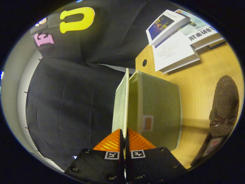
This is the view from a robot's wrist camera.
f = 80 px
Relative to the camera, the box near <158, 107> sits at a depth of 17.8 centimeters.
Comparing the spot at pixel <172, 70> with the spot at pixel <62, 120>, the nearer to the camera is the spot at pixel <172, 70>.
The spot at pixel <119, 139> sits 9.9 centimeters from the camera.
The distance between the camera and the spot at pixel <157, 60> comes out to 26.9 centimeters.
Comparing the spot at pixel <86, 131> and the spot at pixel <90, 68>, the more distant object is the spot at pixel <90, 68>.
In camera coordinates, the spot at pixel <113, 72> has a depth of 96.1 centimeters.
